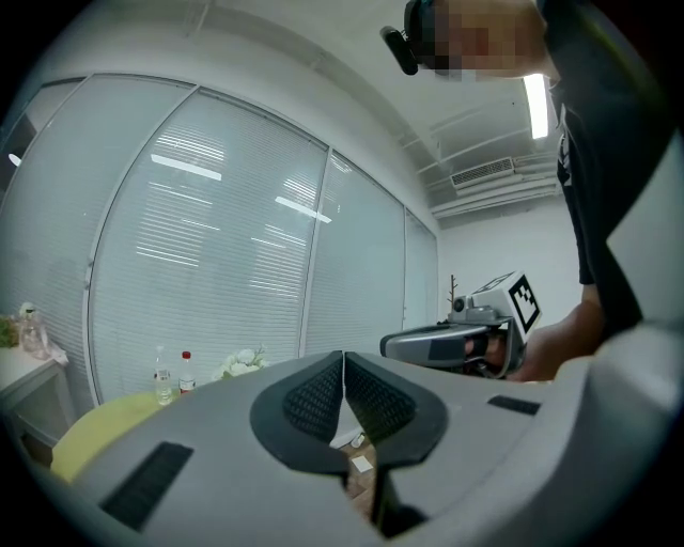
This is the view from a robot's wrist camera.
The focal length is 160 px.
> Can the camera see the flowers right now? True or false?
True.
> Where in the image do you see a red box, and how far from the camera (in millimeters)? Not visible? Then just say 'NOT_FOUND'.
NOT_FOUND
> The surface at (243, 138) and the surface at (436, 190): distance? [millimeters] Use a full sentence.
The distance from the surface at (243, 138) to the surface at (436, 190) is 2900 mm.
> For the log: distance between the surface at (444, 172) and the surface at (408, 245)? [millimeters] Use a full sentence.
Going straight from the surface at (444, 172) to the surface at (408, 245) covers 1681 mm.
